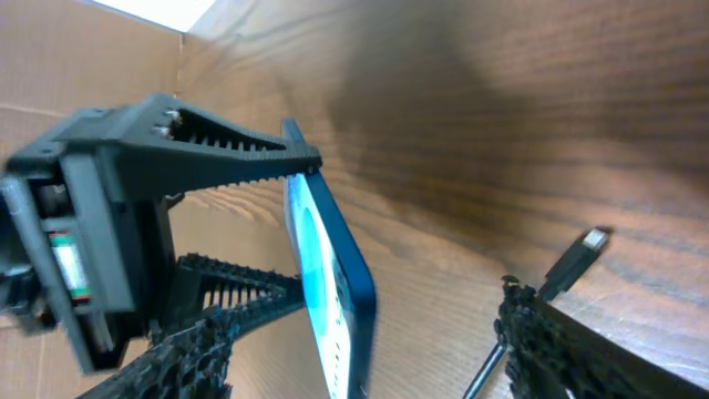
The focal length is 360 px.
Determine whether the phone @ column 338, row 283 is within 3.3 cm of the end-effector fingertips. (Y/N)
Y.
